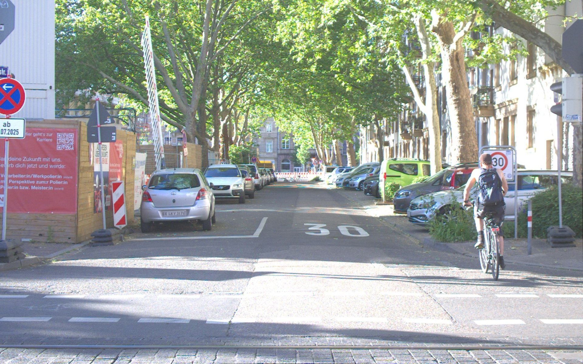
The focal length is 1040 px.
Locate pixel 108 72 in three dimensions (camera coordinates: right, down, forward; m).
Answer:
(-11.09, -6.42, 63.69)

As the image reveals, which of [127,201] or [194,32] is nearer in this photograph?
[127,201]

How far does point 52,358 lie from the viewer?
8820 mm

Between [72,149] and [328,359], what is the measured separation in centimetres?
1349

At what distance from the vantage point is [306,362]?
28.6 ft

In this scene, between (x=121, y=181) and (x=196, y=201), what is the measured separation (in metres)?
1.84

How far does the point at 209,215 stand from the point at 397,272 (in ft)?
31.5

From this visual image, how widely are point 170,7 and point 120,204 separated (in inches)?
1690

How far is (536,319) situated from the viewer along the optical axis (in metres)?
11.0

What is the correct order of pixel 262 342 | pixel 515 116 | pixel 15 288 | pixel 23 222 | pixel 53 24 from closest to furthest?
pixel 262 342, pixel 15 288, pixel 23 222, pixel 53 24, pixel 515 116

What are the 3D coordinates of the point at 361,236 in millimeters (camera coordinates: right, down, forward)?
(1629, 1296, 23492)

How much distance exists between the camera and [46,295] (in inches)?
515

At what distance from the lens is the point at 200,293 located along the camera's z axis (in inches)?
523

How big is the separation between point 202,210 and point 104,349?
15327 millimetres

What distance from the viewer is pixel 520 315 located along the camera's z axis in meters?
11.4

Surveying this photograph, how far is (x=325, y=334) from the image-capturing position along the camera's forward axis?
33.2 feet

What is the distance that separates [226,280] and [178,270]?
1596 mm

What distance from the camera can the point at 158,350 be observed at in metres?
9.01

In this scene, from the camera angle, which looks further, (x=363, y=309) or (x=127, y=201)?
(x=127, y=201)

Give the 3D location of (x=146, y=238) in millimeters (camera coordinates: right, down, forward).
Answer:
(-3136, 1307, 22851)

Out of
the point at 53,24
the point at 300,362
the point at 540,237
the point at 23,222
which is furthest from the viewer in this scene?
the point at 53,24

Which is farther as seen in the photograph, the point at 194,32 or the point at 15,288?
the point at 194,32

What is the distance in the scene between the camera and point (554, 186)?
2109 cm
